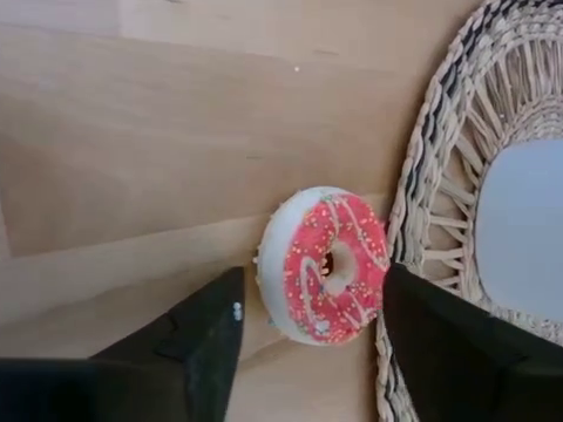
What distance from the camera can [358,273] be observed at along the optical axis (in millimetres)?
119

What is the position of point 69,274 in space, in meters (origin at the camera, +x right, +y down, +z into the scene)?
(-0.047, 0.014, 0.082)

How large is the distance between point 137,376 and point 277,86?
0.093m

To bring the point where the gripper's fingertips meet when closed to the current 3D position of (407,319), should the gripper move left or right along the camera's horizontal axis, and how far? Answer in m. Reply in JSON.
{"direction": "right", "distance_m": 0.022}

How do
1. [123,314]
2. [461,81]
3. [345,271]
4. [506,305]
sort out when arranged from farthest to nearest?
[506,305], [461,81], [345,271], [123,314]

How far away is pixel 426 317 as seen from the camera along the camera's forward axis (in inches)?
3.03

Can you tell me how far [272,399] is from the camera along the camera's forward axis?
122 millimetres

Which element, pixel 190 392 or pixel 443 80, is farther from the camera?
pixel 443 80

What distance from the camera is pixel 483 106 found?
196 mm

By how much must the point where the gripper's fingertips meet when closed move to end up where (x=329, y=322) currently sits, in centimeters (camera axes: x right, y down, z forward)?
(0.8, 1.2, 0.1)

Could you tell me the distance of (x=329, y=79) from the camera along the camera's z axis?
128 mm

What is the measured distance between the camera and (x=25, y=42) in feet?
0.241

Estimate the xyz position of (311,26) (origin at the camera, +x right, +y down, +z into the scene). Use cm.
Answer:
(0.9, -5.9, 12.2)

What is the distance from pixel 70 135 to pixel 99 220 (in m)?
0.020

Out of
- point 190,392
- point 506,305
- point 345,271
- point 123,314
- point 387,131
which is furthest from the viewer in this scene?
point 506,305

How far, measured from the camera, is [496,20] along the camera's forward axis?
0.192 metres

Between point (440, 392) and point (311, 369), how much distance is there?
0.067 meters

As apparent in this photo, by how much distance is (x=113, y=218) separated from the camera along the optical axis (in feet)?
0.285

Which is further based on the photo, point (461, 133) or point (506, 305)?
point (506, 305)

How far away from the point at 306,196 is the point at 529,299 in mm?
149

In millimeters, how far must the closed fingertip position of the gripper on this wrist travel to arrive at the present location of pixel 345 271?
16

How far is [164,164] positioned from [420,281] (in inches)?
2.70

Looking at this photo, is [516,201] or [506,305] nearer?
[516,201]

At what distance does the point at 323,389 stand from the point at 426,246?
0.258 ft

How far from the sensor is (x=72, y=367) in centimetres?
3.3

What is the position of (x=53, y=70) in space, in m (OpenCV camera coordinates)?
(-0.048, -0.029, 0.077)

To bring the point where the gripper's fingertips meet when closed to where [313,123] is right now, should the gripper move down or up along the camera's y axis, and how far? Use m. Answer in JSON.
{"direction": "up", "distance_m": 0.049}
